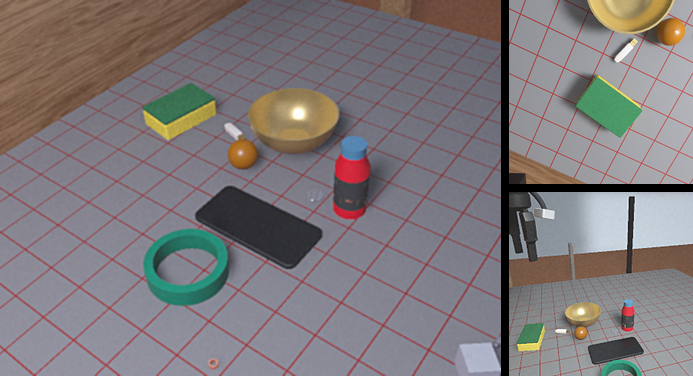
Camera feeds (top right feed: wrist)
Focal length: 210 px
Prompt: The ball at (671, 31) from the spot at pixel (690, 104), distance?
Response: My estimate is 0.141 m.

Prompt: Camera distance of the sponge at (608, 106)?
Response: Roughly 0.346 m.

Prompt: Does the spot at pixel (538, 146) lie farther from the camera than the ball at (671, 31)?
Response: yes

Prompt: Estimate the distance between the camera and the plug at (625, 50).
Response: Looks like 0.350 m.

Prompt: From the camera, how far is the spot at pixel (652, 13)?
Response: Roughly 0.329 m.

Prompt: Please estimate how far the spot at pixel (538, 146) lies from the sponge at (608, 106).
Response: 0.166 m

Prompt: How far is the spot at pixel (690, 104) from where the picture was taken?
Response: It's 0.376 m away.

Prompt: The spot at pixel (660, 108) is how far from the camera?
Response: Somewhere near 0.379 m.

